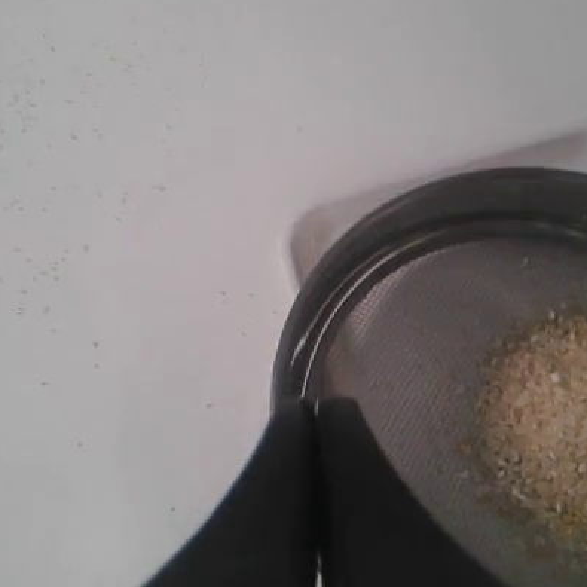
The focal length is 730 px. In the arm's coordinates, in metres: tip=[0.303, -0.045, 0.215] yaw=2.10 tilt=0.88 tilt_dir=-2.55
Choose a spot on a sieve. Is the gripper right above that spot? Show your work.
Sieve: pixel (470, 259)
Going straight down, the gripper lands at: (347, 585)
Error right in the picture ≈ 0.064 m
Error up in the picture ≈ 0.142 m
Picture right, in the arm's axes = (cos(yaw), sin(yaw)) = (cos(2.10), sin(2.10)) = (-0.505, 0.863)
Picture up, in the arm's axes = (-sin(yaw), cos(yaw)) = (-0.863, -0.505)
Move = error right × picture right + error up × picture up = 0.064 × (-0.505, 0.863) + 0.142 × (-0.863, -0.505) = (-0.155, -0.016) m
Goal = tip + move = (0.303, -0.045) + (-0.155, -0.016) = (0.148, -0.061) m
Length of the move = √((-0.155)² + (-0.016)²) = 0.156 m
Lined up (within 0.02 m)? 0.156 ≥ 0.02, so no
